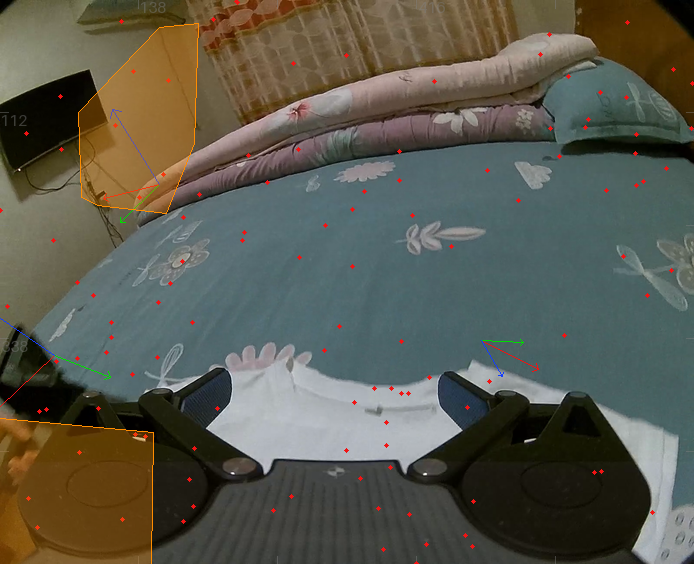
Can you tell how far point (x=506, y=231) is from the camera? 385 millimetres.
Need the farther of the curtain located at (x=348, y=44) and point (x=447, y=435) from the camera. The curtain located at (x=348, y=44).
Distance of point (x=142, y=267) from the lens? 758 millimetres.
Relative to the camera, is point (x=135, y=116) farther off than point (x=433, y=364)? Yes.
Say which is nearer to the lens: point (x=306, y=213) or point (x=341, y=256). Point (x=341, y=256).
